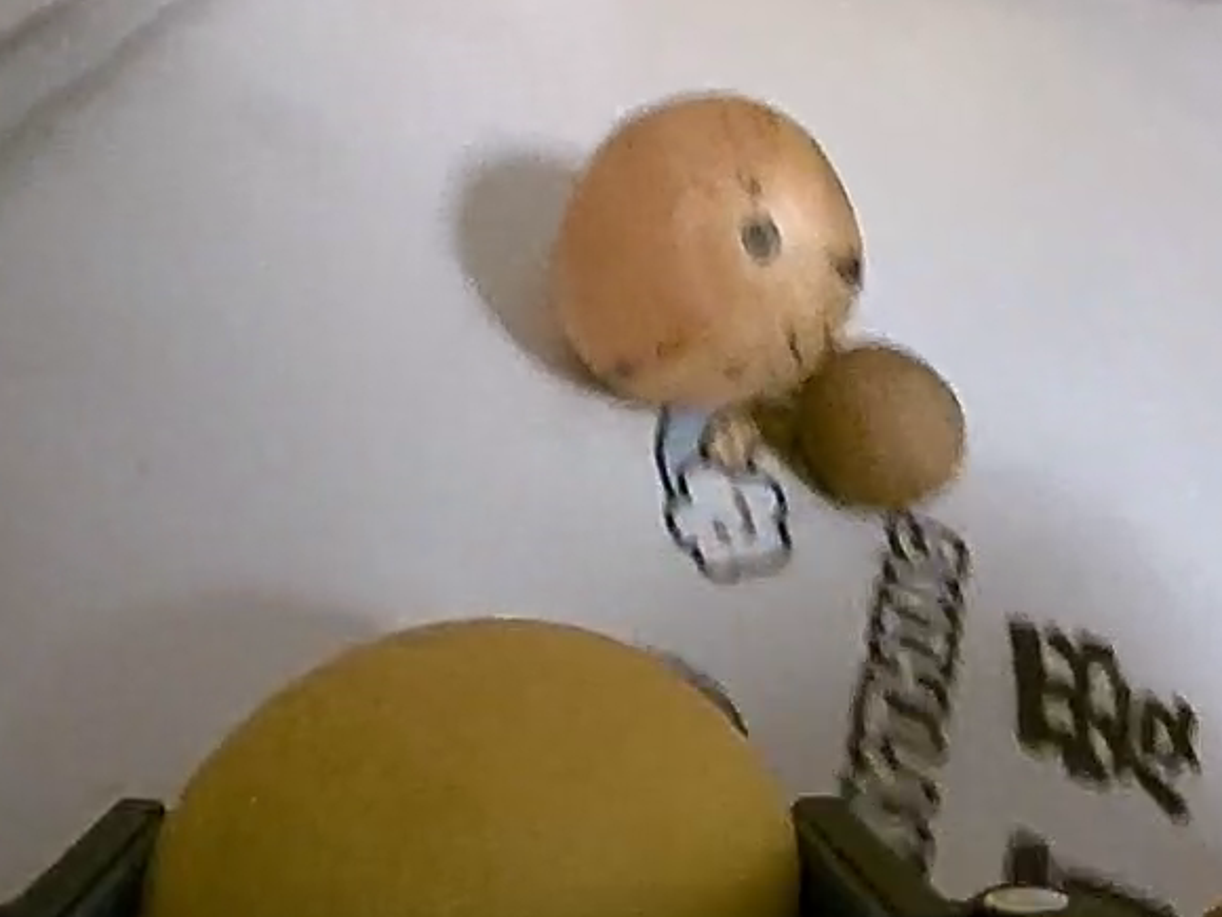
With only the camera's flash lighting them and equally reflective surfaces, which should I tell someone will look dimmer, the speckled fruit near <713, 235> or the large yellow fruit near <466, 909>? the speckled fruit
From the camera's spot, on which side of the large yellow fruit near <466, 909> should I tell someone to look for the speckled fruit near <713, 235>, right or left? right
